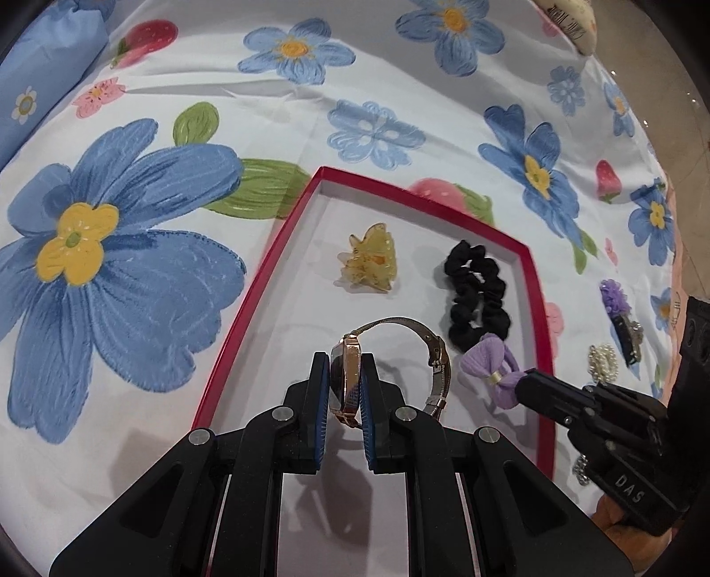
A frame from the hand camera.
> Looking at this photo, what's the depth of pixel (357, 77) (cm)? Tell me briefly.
Roughly 26.5 centimeters.
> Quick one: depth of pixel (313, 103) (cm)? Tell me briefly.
Roughly 24.9 centimeters from the viewpoint.
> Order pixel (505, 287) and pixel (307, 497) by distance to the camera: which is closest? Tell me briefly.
Pixel (307, 497) sits closer.
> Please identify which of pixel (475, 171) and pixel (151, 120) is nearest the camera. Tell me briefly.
Pretty sure it's pixel (151, 120).
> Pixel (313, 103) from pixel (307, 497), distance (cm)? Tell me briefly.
Estimated: 34.2 centimeters.
